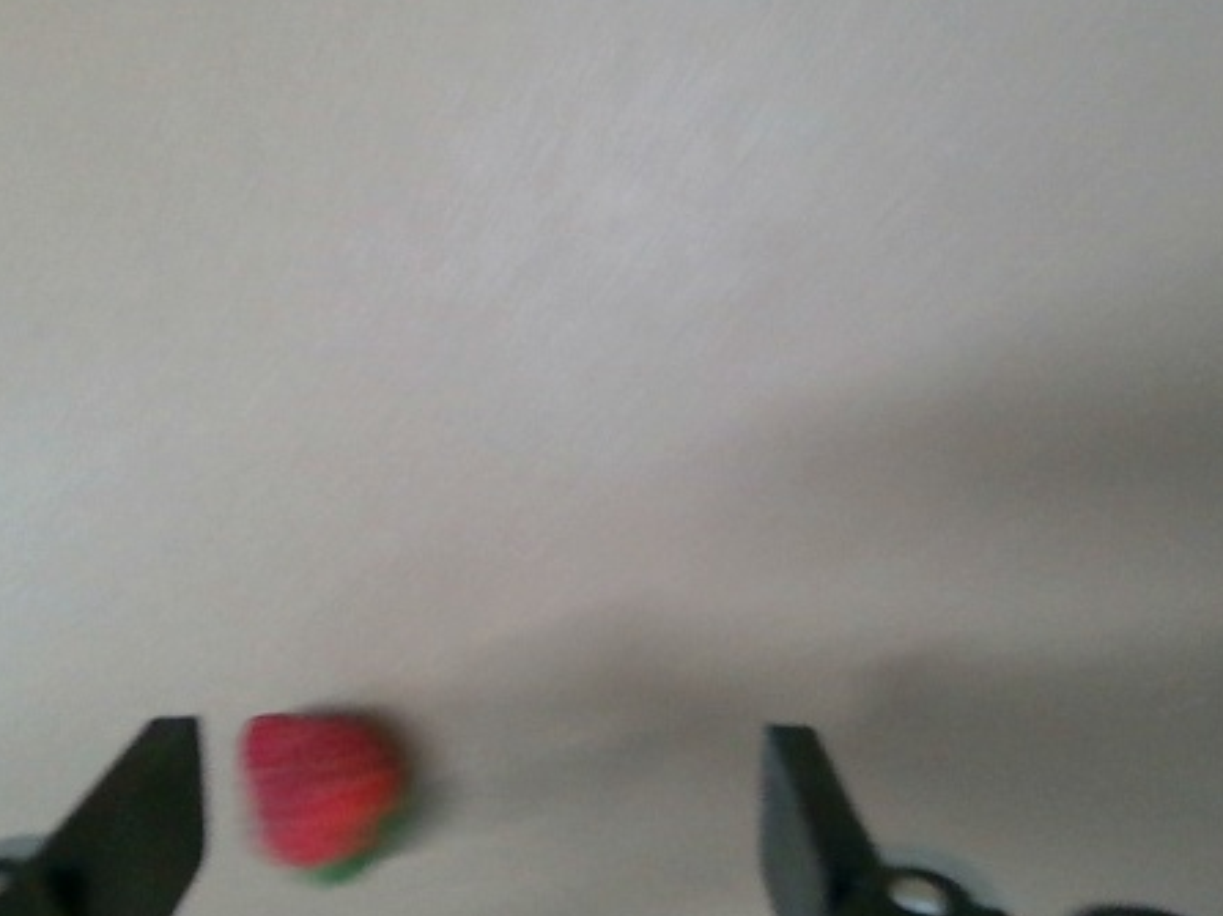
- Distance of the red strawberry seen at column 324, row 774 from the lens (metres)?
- ~0.225 metres.
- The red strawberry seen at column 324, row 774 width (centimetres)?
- ~3.4 centimetres.
